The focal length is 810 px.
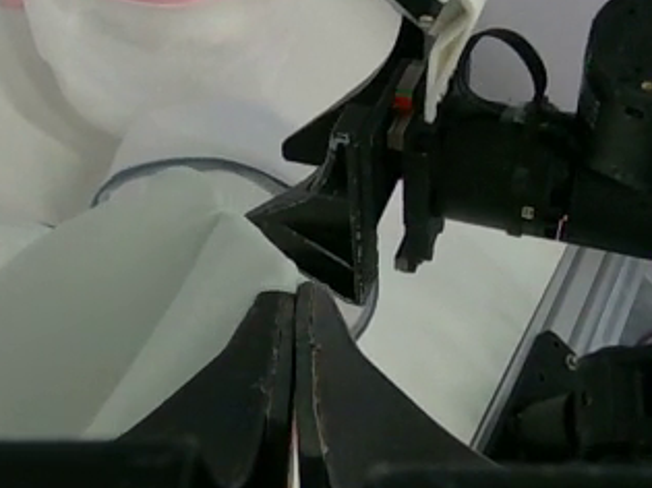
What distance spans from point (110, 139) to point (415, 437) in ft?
1.712

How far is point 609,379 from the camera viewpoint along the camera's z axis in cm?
57.7

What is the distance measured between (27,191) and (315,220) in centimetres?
24.7

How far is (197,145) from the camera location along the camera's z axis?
566 millimetres

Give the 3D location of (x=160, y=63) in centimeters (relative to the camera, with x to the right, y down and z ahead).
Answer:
(-11.9, -13.0, 56.9)

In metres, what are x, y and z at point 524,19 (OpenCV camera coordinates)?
(0.191, -0.217, 0.777)

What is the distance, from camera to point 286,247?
388 millimetres

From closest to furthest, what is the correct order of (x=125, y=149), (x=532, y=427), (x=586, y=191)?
(x=586, y=191)
(x=125, y=149)
(x=532, y=427)

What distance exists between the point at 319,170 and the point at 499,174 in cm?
7.6

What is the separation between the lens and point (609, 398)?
57.2 centimetres

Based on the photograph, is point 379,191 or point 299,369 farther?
point 379,191

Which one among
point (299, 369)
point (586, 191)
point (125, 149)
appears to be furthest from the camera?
point (125, 149)

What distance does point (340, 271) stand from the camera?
1.244ft

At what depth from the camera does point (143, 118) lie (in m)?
0.544

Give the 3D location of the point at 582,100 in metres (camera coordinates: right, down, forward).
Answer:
(0.095, -0.054, 0.302)

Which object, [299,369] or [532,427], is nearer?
[299,369]

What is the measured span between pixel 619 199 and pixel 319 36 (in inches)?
17.38

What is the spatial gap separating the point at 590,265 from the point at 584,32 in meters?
0.226

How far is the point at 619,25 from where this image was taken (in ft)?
0.925

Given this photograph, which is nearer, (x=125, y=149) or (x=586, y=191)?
(x=586, y=191)

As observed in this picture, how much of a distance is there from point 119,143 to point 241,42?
123mm

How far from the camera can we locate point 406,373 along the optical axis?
64.0 cm

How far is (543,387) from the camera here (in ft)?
2.285
